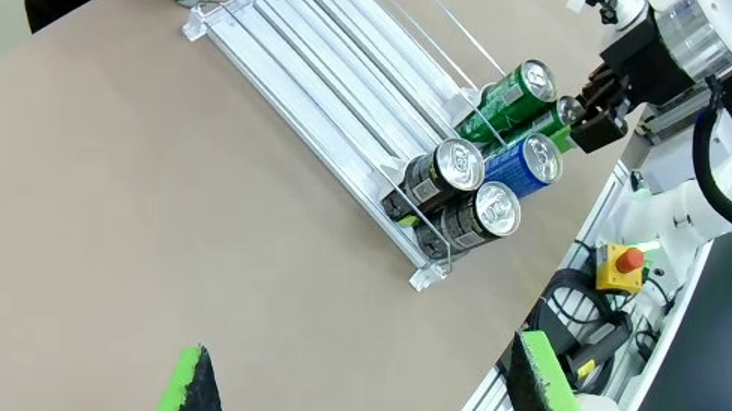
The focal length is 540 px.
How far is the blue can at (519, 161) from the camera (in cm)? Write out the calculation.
Physical size ≈ 5.1 cm
Endpoints: (511, 144), (535, 191)
Size in pixels = √((535 − 511)² + (191 − 144)²) = 53 px
Distance from the camera = focal length × physical size ÷ size in pixels = 540 × 5.1 ÷ 53 = 52.0 cm
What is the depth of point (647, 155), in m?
2.266
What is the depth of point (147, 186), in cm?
49.7
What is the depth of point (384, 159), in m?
0.593
